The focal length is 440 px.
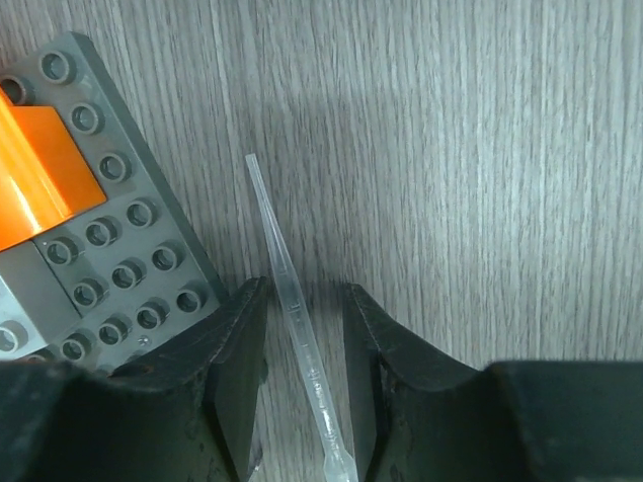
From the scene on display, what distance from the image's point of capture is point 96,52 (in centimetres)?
13.6

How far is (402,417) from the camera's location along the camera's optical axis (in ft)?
0.22

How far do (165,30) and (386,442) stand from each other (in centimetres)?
13.0

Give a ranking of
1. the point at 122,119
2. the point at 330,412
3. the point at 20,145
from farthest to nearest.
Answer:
the point at 330,412
the point at 122,119
the point at 20,145

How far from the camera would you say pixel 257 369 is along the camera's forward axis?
0.479ft

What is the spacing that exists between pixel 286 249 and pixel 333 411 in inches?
2.65

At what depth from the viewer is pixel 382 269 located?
0.15 m

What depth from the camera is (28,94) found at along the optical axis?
0.414 ft

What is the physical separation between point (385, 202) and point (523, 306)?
0.199 feet

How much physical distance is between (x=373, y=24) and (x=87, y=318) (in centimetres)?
13.3

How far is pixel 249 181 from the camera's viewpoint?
14.6 cm

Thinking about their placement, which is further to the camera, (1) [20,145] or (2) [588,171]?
(2) [588,171]

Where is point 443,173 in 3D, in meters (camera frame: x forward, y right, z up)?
(0.141, 0.039, 0.022)

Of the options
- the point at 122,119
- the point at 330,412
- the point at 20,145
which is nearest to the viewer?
the point at 20,145

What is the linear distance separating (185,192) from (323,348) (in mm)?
74

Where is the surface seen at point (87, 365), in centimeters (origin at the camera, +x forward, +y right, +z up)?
(15.2, -8.3, -4.4)

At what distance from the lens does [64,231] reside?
0.14 meters

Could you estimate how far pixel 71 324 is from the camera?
5.49 inches

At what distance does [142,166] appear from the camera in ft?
0.44

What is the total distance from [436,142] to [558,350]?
0.284 feet

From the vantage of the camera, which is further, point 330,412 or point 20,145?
point 330,412

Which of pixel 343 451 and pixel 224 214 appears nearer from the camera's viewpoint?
pixel 224 214

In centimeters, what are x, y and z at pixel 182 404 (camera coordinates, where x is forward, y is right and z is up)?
(6.0, -1.9, -2.3)
